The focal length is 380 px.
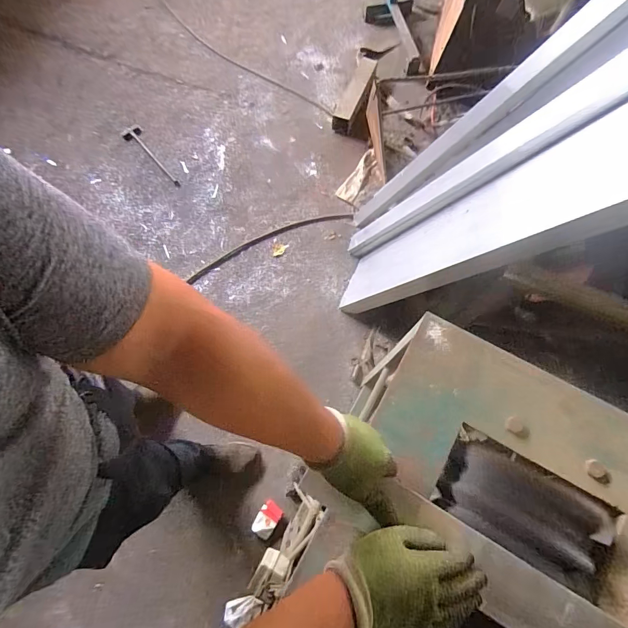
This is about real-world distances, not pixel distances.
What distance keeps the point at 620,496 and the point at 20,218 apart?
820mm

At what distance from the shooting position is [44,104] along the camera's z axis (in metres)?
1.861

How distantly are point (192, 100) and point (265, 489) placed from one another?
1.688 metres

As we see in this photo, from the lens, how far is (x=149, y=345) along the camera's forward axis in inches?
12.95

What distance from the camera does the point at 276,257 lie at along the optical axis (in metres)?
1.543

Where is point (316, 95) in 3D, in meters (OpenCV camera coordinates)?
(0.011, -1.018, 1.792)

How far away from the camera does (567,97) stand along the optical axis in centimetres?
78.0

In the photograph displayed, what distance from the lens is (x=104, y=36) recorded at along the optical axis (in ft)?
6.306

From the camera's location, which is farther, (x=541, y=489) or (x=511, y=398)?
(x=511, y=398)

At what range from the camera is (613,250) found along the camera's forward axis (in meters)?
1.075

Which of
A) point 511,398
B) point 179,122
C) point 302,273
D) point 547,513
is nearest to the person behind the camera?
point 547,513

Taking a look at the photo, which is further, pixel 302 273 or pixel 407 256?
pixel 302 273

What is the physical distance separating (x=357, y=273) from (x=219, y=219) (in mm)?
633

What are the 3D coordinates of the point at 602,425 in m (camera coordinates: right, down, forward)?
(0.477, 0.184, 0.634)

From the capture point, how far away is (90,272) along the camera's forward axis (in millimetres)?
280

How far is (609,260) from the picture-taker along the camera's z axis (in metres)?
1.104

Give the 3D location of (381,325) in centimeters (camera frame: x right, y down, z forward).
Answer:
(24.8, 4.3, 140.1)

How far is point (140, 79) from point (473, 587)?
224.7 cm

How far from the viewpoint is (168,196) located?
1.650 meters

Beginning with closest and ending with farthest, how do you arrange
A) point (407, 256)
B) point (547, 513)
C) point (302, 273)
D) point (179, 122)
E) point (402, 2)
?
point (547, 513) < point (407, 256) < point (302, 273) < point (179, 122) < point (402, 2)

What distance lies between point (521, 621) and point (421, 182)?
1.103m

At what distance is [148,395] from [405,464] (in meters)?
1.045

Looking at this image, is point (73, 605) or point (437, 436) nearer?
point (437, 436)
